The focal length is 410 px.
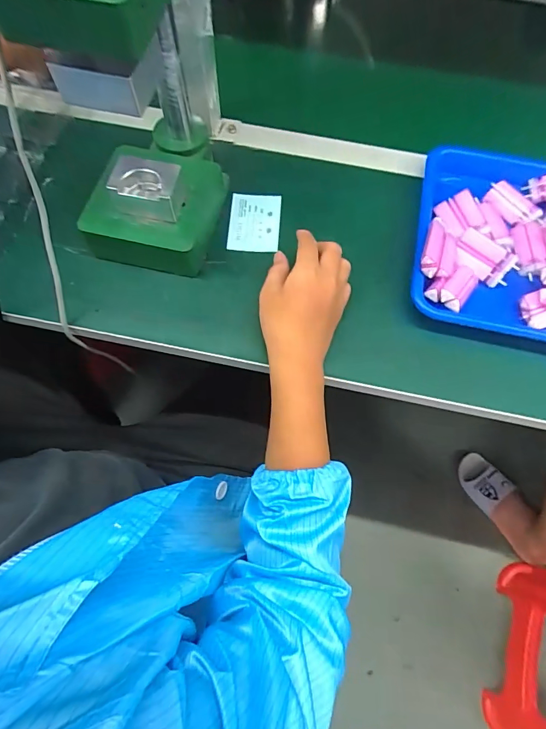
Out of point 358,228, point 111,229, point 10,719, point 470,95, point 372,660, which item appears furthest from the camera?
point 372,660

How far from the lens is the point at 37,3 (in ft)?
0.84

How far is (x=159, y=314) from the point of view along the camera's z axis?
44.3 cm

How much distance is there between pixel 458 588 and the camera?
95.1 centimetres

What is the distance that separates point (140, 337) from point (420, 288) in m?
0.30

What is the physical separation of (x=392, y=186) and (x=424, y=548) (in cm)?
86.1

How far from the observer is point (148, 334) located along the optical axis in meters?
0.43

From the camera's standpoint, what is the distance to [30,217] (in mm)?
476

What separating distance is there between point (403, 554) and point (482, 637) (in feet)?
0.75

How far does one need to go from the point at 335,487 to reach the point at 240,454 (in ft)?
0.72

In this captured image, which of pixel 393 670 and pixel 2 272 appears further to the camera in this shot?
pixel 393 670

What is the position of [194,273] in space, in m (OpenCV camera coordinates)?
(-0.087, -0.101, 0.463)

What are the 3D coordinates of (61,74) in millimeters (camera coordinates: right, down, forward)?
(-154, -212, 305)

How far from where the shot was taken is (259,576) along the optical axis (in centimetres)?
33.7

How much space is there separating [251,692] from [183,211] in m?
0.42

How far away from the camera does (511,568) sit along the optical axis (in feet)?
3.23

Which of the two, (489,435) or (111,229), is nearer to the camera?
(111,229)

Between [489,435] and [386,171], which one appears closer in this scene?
[386,171]

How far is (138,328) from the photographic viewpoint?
437 mm

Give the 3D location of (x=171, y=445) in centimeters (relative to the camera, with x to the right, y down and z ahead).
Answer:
(-14.0, 11.2, 56.7)

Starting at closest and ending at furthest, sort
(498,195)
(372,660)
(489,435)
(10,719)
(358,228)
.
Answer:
(10,719)
(498,195)
(358,228)
(372,660)
(489,435)

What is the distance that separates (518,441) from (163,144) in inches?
40.52

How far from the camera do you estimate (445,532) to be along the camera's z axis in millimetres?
1081
